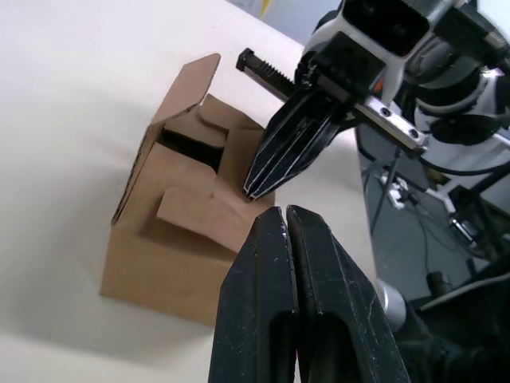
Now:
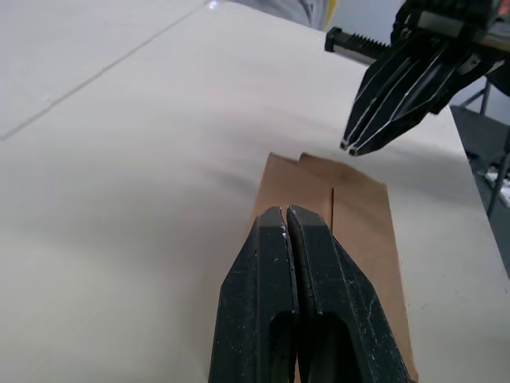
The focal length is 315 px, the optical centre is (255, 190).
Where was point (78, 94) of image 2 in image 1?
out of view
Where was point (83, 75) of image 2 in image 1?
out of view
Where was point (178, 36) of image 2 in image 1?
out of view
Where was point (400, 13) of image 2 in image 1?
moved
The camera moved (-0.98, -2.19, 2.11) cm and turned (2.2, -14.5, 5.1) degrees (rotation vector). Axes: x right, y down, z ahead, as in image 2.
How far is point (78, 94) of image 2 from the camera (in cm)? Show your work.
Match in image 1: out of view, so can't triangulate
Depth by eye ≈ 26.8 cm
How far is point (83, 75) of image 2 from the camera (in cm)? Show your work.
Match in image 1: out of view, so can't triangulate
Depth by eye ≈ 28.9 cm
